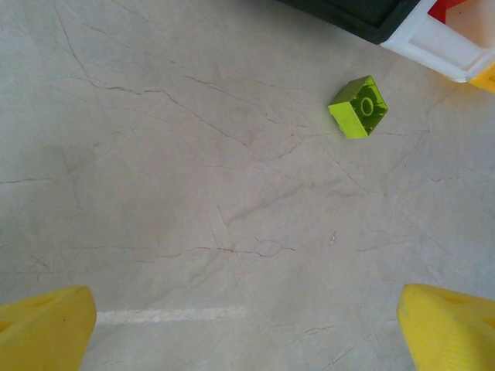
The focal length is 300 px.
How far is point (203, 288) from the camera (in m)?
0.183
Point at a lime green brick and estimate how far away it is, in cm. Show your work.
Location: (358, 107)
Endpoints: (345, 86), (373, 130)
Size in pixels = √((373 − 345)² + (130 − 86)²) = 52 px
Physical size ≈ 3.8 cm
Distance = focal length × physical size / size in pixels = 300 × 3.8 / 52 = 21.9 cm
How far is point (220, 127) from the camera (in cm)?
18.3
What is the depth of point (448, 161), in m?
0.319
